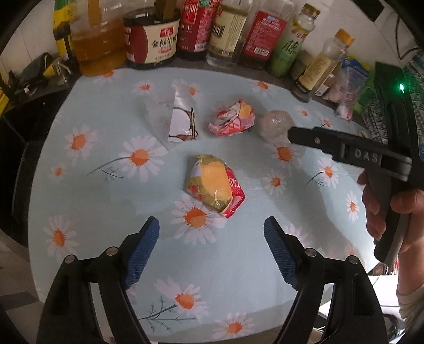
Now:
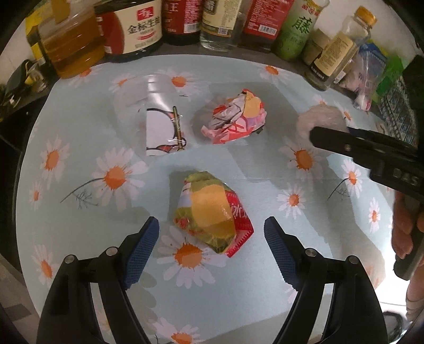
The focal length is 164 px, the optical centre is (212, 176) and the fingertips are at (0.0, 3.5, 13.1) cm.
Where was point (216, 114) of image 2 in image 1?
[219, 116]
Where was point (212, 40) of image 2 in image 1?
[216, 58]
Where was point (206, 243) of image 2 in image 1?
[210, 206]
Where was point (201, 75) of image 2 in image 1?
[206, 86]
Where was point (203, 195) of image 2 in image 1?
[210, 168]
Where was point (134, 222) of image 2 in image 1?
[154, 192]
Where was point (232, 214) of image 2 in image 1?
[229, 184]
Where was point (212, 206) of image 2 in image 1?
[216, 177]
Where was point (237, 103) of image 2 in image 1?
[235, 108]
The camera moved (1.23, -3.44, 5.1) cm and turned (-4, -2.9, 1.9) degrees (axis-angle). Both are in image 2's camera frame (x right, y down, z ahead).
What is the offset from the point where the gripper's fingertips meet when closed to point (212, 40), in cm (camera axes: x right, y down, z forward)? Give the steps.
Match in image 1: (216, 58)
Lens distortion: too large to triangulate
Depth by eye ≈ 18.0 cm
Right of the camera ≈ 0.0 cm
Down from the camera ≈ -20.3 cm
From the fingertips = (right, down, depth) - fingertips = (0.0, -20.3, 18.0) - (0.0, 3.5, 13.1) = (0.0, -23.8, 4.9) cm
Between the fingers? no
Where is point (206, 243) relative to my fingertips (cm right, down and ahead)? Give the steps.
Match in image 1: (210, 206)
Lens distortion: too large to triangulate
Depth by eye ≈ 12.3 cm
Right of the camera ≈ -0.5 cm
Down from the camera ≈ 5.3 cm
From the fingertips = (right, down, depth) - fingertips = (-0.5, 5.3, 12.3) - (0.0, 3.5, 13.1) = (-0.5, 1.8, -0.8) cm
Between the fingers? maybe
